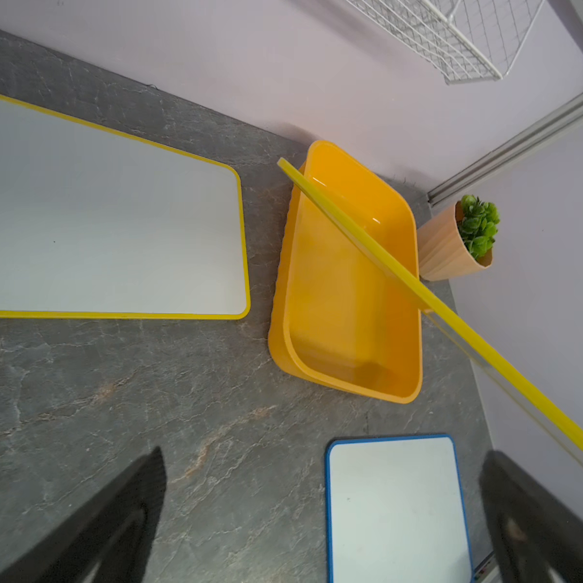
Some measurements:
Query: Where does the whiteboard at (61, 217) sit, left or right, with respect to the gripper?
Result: left
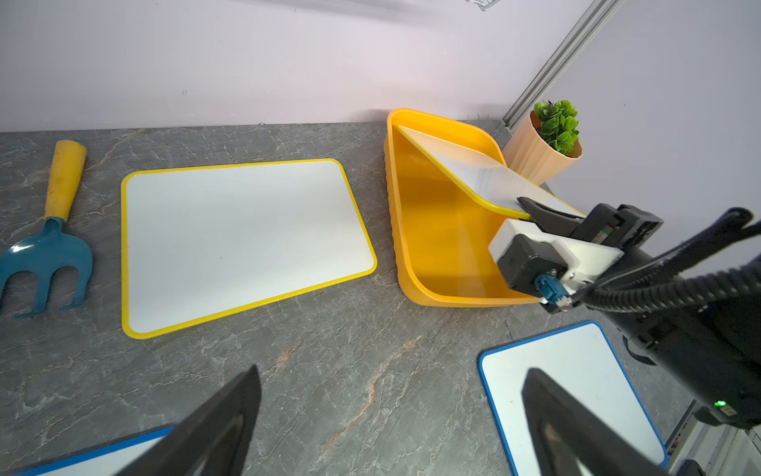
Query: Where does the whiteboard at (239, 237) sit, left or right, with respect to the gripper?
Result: left
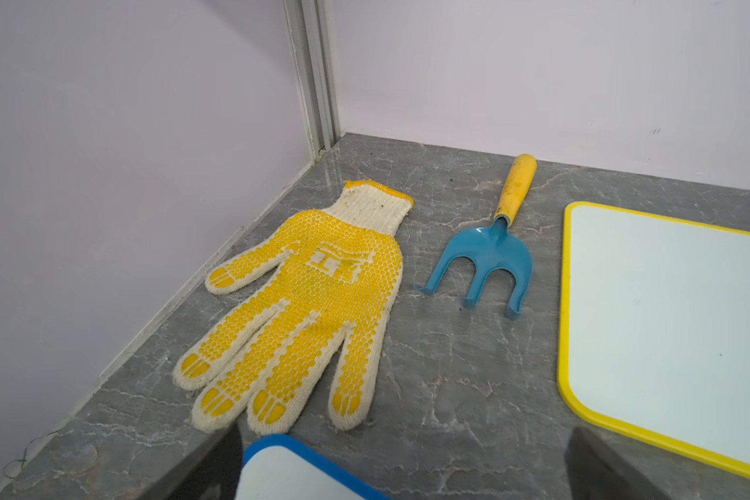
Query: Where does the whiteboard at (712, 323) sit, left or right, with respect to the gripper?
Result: right
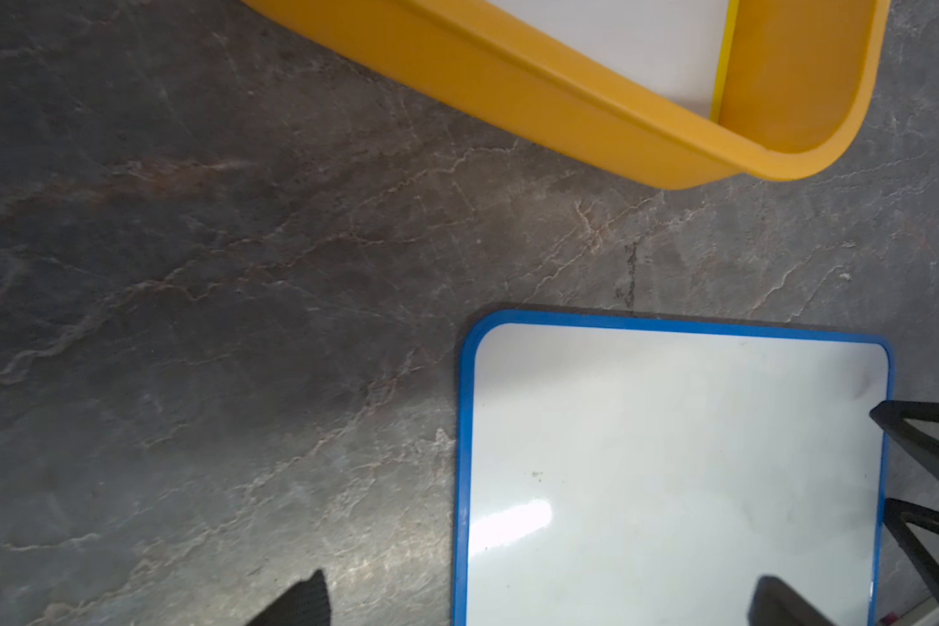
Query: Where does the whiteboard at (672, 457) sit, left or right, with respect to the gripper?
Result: right
